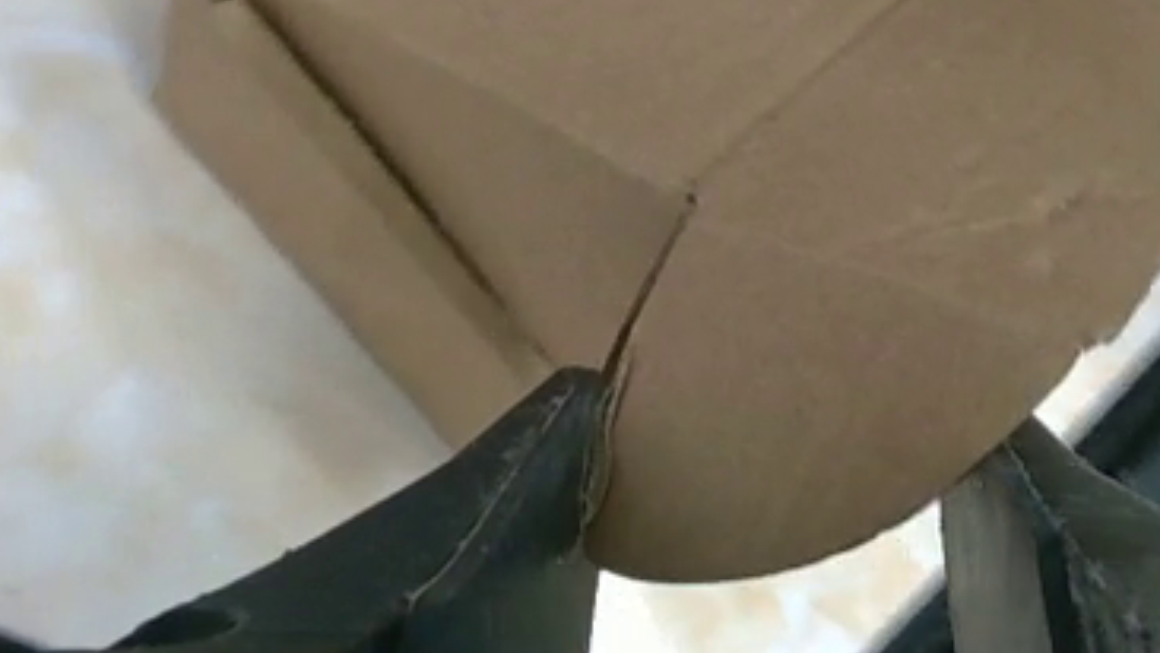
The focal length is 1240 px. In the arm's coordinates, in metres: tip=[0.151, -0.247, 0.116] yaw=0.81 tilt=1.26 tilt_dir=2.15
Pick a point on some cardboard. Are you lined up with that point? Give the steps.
Cardboard: at (797, 131)
Spot straight below the gripper: (768, 395)
Offset right in the image: about -0.004 m
Offset up in the image: about 0.029 m
Image right, in the arm's axes = (cos(yaw), sin(yaw)) = (cos(0.81), sin(0.81)) = (0.689, 0.724)
Image up, in the arm's axes = (-sin(yaw), cos(yaw)) = (-0.724, 0.689)
Move = offset right * image right + offset up * image up = -0.004 * (0.689, 0.724) + 0.029 * (-0.724, 0.689) = (-0.024, 0.017) m
New position = tip + move = (0.151, -0.247) + (-0.024, 0.017) = (0.127, -0.230) m
Distance to move = sqrt((-0.024)^2 + 0.017^2) = 0.029 m
Lined up (within 0.02 m)? 0.029 >= 0.02, so no
